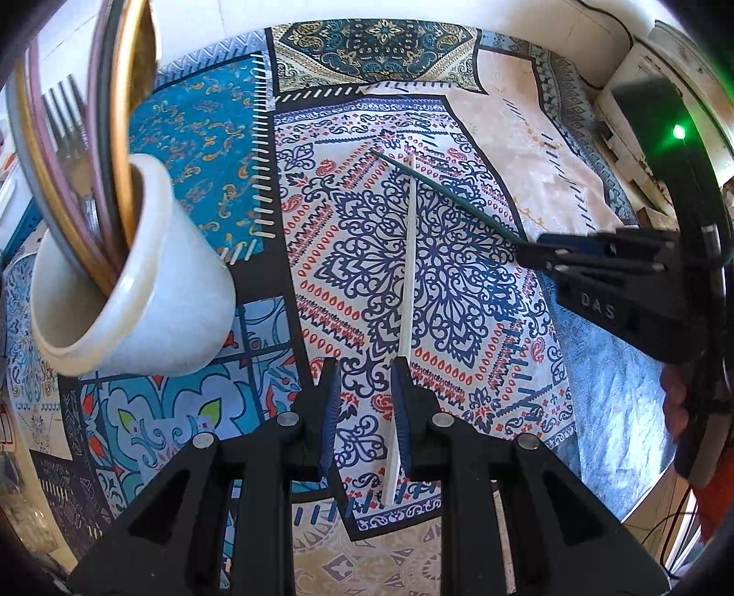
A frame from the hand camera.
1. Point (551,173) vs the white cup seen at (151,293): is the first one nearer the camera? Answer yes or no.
no
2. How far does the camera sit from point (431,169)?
19.7 cm
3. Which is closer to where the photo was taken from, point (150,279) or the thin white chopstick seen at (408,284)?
point (150,279)
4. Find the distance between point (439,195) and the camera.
18.9 cm
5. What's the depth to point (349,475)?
13.0 cm
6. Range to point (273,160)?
18.6 cm
